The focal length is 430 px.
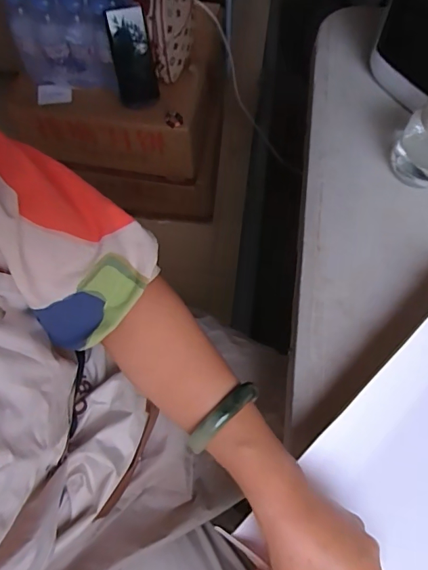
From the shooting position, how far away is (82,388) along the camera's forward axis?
1.528 feet

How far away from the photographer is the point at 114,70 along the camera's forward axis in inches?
37.33

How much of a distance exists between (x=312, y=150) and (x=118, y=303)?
34.9 cm

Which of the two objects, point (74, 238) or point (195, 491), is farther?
point (195, 491)

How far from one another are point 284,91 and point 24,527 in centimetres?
141.2

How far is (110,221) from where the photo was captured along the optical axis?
31.5 centimetres

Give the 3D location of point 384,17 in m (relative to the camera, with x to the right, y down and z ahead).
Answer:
(0.211, -0.330, 0.536)

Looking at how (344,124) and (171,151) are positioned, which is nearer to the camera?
(344,124)

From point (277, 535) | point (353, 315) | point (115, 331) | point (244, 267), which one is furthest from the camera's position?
point (244, 267)

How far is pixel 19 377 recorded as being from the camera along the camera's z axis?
274mm

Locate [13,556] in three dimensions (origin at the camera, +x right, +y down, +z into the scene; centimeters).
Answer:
(-12.7, 17.2, 27.4)

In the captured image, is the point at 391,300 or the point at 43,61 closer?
the point at 391,300

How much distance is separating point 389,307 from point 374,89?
1.017 feet

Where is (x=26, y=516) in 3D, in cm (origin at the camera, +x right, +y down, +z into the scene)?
(-13.4, 16.6, 31.1)

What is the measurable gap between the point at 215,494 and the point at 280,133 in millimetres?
1289

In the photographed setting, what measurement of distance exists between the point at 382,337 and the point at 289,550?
9.06 inches

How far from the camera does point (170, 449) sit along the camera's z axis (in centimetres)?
50.1

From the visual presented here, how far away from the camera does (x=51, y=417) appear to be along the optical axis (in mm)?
309

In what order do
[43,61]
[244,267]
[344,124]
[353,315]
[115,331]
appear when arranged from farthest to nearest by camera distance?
1. [244,267]
2. [43,61]
3. [344,124]
4. [353,315]
5. [115,331]

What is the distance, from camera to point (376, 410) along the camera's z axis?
0.412m

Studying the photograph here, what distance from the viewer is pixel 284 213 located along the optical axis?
4.883ft

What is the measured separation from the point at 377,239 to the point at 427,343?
0.130m

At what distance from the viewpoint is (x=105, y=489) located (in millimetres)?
403
